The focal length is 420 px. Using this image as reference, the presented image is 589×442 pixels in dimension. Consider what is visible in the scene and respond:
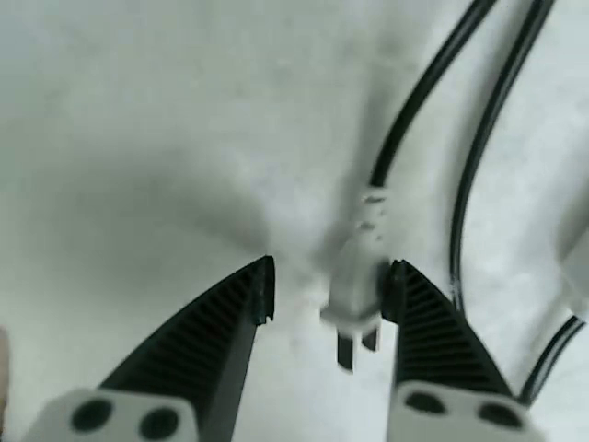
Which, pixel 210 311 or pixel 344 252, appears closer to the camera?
pixel 210 311

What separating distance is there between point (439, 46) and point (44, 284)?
13.9 centimetres

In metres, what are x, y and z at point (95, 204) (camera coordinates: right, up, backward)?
(-0.058, 0.003, -0.125)

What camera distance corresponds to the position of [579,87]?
107 millimetres

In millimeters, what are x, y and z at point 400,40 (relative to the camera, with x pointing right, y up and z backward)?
(28, 43, -104)

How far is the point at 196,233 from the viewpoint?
5.06 inches

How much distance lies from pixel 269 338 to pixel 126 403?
75 millimetres

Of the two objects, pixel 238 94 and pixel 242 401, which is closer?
pixel 238 94

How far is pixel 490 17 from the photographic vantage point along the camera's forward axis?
0.101m

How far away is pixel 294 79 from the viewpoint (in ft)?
0.356

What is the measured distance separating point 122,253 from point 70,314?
0.033m

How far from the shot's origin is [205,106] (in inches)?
4.41

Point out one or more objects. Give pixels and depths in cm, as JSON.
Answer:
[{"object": "two-prong plug", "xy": [354, 293], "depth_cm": 11.7}]

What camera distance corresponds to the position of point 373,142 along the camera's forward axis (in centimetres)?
11.5

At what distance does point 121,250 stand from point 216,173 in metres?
0.041

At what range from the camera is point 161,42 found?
10.6 centimetres

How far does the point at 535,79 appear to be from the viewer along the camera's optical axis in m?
0.106

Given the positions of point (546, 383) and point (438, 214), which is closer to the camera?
point (438, 214)
